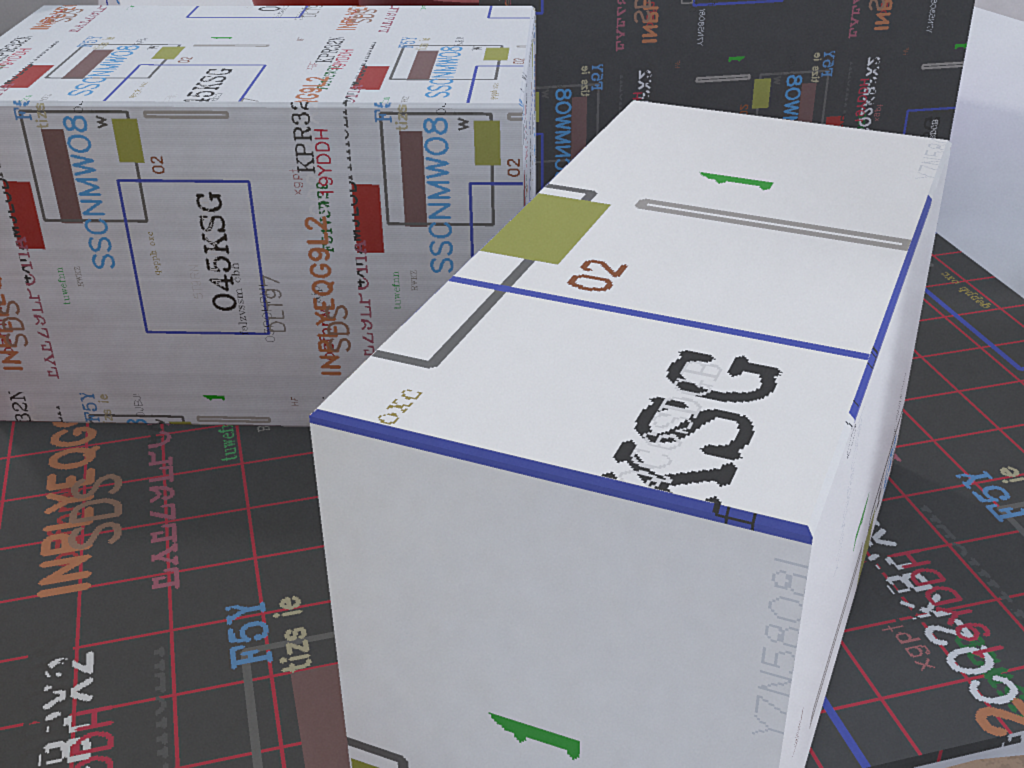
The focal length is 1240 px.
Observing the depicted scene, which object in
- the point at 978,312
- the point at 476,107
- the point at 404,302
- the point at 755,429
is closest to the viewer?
the point at 755,429

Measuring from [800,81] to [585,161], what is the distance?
141 mm

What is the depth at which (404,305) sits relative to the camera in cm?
25.9

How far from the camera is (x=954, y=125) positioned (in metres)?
0.442

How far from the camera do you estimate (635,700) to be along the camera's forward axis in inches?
6.03

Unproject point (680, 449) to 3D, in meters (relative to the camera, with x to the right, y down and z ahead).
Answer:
(0.019, 0.008, 0.143)

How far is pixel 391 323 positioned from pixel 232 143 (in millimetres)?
49

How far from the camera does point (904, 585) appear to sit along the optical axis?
0.230m

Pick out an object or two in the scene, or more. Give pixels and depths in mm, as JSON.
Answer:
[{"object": "box", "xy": [632, 454], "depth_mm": 142}]

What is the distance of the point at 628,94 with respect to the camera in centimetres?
33.1

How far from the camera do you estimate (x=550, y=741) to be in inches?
6.43

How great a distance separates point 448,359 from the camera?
16.1 cm

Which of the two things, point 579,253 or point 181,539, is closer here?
point 579,253

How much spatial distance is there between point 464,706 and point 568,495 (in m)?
0.042

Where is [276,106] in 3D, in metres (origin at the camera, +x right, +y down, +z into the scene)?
(-0.045, -0.053, 0.238)

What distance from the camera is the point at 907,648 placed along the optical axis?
21.6cm

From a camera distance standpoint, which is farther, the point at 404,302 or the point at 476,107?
the point at 404,302

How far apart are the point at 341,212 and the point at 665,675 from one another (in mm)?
133
